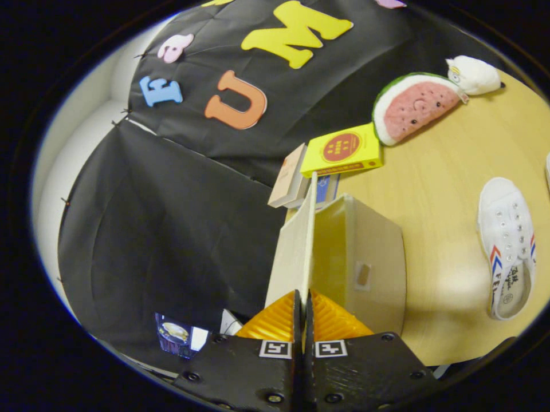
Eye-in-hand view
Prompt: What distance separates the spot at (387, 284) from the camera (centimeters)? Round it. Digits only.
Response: 20

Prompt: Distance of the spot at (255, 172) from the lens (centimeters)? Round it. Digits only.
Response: 118

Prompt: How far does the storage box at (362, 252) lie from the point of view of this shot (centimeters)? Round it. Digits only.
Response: 20

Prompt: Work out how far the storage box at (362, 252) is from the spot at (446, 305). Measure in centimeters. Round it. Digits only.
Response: 19

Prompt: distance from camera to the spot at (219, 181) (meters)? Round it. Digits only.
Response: 1.14

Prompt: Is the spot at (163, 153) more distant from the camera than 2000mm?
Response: Nope

